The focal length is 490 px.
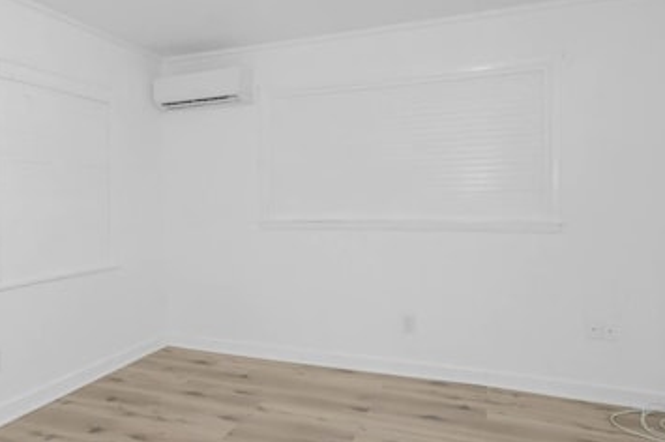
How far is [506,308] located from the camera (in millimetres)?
3394

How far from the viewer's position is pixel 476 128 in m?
3.42

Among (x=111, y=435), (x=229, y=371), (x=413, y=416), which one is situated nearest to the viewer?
(x=111, y=435)

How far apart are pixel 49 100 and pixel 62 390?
6.14 ft

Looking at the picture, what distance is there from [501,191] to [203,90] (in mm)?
2257

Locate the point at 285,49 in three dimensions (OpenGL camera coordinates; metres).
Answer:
(-0.39, 1.33, -3.73)

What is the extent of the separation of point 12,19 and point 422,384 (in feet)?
11.3

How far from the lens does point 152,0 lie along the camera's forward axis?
2.82 metres

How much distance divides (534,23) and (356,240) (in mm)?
1810

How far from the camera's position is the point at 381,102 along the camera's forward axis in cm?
357

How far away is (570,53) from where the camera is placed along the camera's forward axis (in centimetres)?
324

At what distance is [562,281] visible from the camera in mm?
3300

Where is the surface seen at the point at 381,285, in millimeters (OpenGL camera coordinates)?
(317, -463, -3609)

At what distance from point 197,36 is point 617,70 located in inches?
108

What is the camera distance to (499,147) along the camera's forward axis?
11.1ft

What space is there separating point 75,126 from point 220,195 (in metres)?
1.24

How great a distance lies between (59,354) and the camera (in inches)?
116

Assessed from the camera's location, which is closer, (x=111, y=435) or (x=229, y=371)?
(x=111, y=435)

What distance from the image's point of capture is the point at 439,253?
11.5 feet

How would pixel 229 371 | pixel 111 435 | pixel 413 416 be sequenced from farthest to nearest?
pixel 229 371 → pixel 413 416 → pixel 111 435

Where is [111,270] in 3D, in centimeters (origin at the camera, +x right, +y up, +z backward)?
(-166, -37, -342)

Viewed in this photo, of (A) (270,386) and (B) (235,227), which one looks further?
(B) (235,227)

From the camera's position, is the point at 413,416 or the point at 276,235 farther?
the point at 276,235
